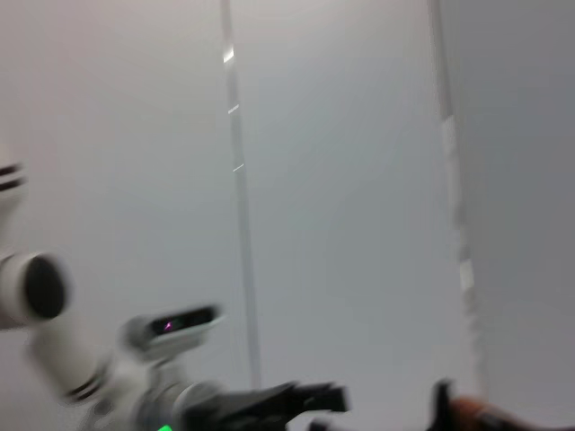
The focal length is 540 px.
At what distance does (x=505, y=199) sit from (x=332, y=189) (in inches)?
11.18

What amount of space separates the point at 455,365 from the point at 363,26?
2.062 feet

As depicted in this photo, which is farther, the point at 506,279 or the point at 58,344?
the point at 506,279

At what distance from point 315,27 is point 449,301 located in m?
0.55

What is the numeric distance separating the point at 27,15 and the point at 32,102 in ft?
0.47

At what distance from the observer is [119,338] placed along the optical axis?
858 millimetres

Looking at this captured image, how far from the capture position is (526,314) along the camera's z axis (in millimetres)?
875

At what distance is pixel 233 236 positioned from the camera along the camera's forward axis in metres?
0.91

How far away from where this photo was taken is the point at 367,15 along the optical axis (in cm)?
100.4

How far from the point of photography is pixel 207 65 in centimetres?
94.2

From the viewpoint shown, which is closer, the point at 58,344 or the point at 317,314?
the point at 58,344

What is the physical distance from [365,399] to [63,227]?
1.855 feet

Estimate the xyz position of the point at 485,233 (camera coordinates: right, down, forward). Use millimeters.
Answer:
(327, 28, 932)

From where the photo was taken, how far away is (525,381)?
2.917ft

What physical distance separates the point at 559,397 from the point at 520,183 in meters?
0.33

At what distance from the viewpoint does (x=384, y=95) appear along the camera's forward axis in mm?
991

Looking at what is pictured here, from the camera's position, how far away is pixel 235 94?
0.94 metres

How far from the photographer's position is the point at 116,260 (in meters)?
0.87

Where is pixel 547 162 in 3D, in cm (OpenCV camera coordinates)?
(38.1, -8.1, 82.4)

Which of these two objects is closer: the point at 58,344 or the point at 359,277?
the point at 58,344

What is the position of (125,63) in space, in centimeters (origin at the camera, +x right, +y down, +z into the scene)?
(-28.0, -25.6, 91.3)
